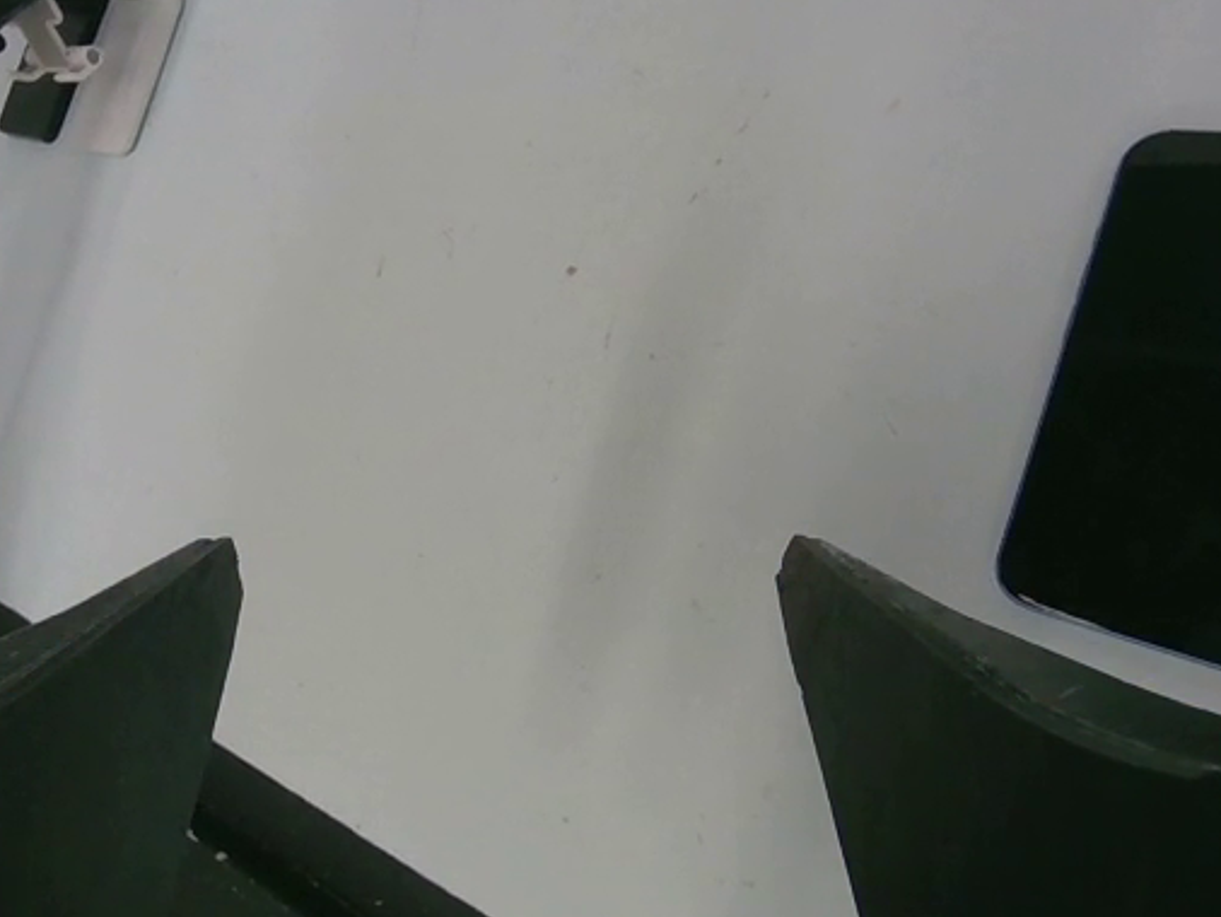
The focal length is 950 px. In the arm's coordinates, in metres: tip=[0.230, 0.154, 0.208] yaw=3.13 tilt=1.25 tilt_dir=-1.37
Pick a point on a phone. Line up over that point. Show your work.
Phone: at (1140, 536)
Spot straight below the gripper: (835, 648)
Offset right in the image ≈ 0.089 m
Offset up in the image ≈ 0.024 m
Image right, in the arm's axes = (cos(yaw), sin(yaw)) = (cos(3.13), sin(3.13)) = (-1.000, 0.012)
Image up, in the arm's axes = (-sin(yaw), cos(yaw)) = (-0.012, -1.000)
Move = offset right * image right + offset up * image up = 0.089 * (-1.000, 0.012) + 0.024 * (-0.012, -1.000) = (-0.089, -0.023) m
Goal = tip + move = (0.230, 0.154) + (-0.089, -0.023) = (0.141, 0.131) m
Length of the move = sqrt((-0.089)^2 + (-0.023)^2) = 0.092 m
Lined up before moving (within 0.02 m)? 0.092 >= 0.02, so no
